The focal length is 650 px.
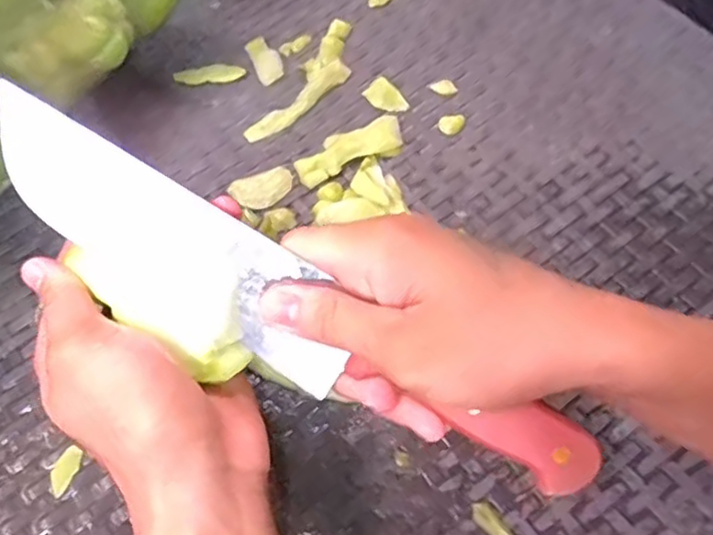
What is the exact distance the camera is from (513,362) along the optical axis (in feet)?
0.809

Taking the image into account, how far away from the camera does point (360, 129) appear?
1.442 feet

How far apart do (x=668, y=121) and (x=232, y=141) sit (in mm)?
281

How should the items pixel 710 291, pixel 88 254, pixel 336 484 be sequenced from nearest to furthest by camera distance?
1. pixel 88 254
2. pixel 336 484
3. pixel 710 291

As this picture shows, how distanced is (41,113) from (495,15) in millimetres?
341

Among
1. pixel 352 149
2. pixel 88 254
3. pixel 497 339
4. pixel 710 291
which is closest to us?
pixel 497 339

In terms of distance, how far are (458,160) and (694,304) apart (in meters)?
0.159

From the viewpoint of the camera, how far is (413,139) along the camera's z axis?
44.1 cm

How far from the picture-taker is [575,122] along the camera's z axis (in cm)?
43.7

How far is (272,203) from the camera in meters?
0.421

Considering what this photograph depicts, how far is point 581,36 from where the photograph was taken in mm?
468

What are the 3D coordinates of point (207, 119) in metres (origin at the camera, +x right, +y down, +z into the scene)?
(-0.104, -0.103, 0.452)

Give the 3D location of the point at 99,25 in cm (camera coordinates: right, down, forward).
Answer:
(-15.3, -14.4, 37.9)

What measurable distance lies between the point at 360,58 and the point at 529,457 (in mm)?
307

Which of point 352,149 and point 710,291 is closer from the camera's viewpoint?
point 710,291

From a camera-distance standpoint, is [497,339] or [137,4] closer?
[497,339]

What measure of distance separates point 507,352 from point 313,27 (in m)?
0.337

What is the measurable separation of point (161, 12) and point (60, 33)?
0.085m

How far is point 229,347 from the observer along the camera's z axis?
0.896 ft

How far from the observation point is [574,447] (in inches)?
11.02

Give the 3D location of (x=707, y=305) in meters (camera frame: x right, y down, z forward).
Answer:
(0.194, 0.021, 0.382)

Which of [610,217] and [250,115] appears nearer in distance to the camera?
[610,217]

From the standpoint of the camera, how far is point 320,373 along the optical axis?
0.282 metres
